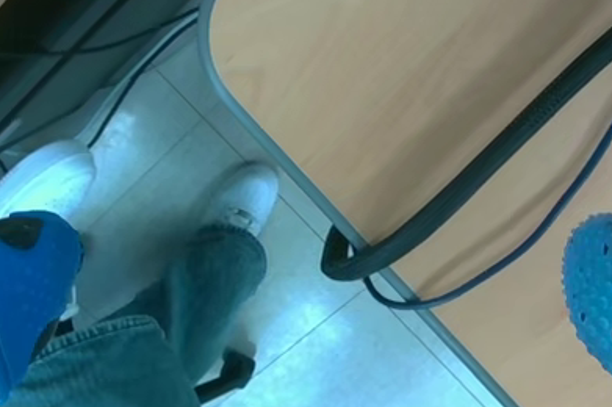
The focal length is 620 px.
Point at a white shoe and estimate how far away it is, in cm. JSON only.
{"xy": [244, 202], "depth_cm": 106.5}
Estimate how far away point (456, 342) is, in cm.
39.8
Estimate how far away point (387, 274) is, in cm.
38.8
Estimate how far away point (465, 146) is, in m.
0.36
